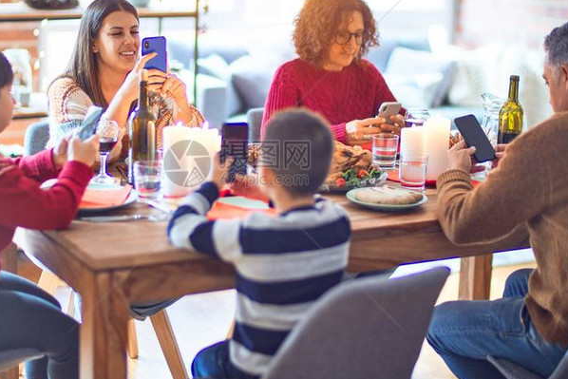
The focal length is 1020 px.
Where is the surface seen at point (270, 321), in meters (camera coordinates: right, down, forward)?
(-0.02, 0.24, 1.83)

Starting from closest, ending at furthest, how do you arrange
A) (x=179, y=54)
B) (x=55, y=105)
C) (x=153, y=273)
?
(x=153, y=273)
(x=55, y=105)
(x=179, y=54)

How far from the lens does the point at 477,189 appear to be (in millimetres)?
2115

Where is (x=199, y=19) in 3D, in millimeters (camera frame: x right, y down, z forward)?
(-476, -965, 5755)

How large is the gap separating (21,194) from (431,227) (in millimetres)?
878

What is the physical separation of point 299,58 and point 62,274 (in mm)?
1464

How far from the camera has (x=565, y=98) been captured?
2.21 metres

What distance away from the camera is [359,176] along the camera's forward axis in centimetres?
251

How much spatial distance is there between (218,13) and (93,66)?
307 centimetres

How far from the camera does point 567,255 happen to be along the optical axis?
2.11 metres

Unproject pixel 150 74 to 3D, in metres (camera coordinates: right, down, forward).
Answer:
(-0.36, -0.31, 2.77)

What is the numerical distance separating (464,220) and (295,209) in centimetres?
46

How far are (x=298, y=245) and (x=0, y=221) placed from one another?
621 millimetres

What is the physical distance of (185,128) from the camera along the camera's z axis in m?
2.34

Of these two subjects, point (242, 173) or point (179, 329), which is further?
point (179, 329)

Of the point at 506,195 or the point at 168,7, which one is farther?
the point at 168,7

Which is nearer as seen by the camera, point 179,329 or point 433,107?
point 179,329

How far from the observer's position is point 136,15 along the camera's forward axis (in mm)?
3026

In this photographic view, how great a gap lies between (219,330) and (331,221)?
161 cm

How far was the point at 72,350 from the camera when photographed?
7.28 feet

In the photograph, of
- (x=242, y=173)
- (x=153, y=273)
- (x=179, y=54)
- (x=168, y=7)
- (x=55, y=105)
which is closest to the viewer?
(x=153, y=273)

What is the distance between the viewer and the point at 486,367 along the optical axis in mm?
2452

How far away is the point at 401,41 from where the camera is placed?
6049 mm
